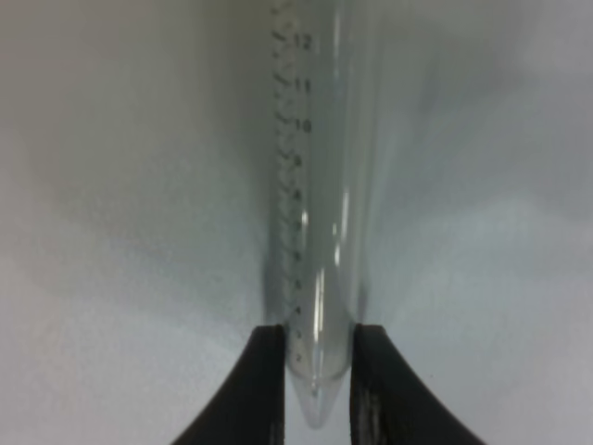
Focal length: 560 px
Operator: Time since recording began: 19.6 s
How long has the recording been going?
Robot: 19.6 seconds
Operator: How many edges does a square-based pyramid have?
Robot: A square-based pyramid has eight edges.
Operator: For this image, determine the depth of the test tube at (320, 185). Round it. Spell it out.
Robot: twelve centimetres
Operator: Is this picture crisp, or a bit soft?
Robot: The picture is a bit soft and blurry rather than crisp.
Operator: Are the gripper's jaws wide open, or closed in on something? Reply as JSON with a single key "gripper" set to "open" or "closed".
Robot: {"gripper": "closed"}
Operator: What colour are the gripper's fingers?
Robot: The gripper's fingers are black.
